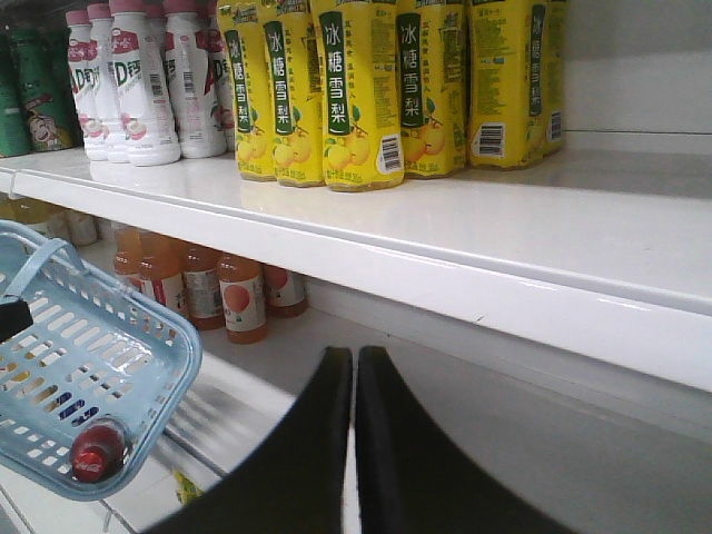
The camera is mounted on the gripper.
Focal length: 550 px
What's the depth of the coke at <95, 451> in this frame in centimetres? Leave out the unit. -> 53.1
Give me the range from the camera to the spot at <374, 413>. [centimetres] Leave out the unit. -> 8.9
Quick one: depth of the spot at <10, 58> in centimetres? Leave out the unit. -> 94.2
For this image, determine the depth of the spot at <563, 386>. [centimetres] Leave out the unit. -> 66.5
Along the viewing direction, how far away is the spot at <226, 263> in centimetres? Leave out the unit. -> 83.1
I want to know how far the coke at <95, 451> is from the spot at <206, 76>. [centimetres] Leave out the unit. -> 45.2
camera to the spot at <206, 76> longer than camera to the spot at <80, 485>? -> yep
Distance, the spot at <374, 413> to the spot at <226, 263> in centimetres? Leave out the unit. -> 77.0
